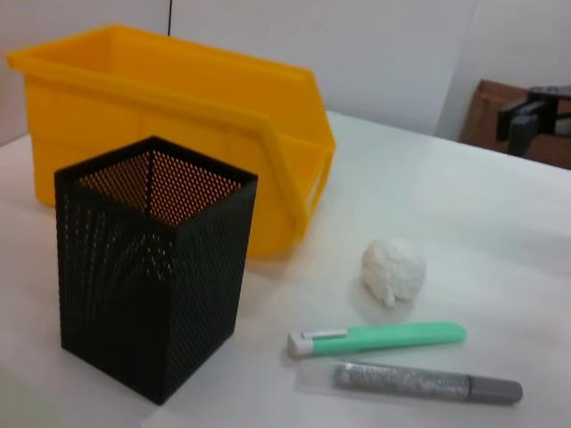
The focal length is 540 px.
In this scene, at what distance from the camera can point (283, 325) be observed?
0.353m

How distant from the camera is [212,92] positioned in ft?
1.562

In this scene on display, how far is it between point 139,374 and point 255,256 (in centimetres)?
14.5

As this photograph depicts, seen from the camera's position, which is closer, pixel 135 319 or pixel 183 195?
pixel 135 319

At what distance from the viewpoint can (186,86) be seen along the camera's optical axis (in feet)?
1.570

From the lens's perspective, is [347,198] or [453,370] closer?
[453,370]

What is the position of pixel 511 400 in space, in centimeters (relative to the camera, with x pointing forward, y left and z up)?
(31.9, -13.5, -10.7)

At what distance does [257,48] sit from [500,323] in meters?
0.542

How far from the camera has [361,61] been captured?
763 mm

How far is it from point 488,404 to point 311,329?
11.2 cm

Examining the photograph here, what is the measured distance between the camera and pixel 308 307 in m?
0.374

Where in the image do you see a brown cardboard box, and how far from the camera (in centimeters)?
(486,111), 249.5 centimeters

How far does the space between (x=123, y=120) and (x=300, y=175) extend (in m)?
0.157

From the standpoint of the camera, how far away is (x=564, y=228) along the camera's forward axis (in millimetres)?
554

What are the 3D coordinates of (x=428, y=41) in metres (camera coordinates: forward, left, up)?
(0.733, -0.199, 0.235)

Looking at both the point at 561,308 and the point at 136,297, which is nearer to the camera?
the point at 136,297

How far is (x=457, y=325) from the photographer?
1.212ft

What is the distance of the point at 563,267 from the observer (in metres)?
0.483
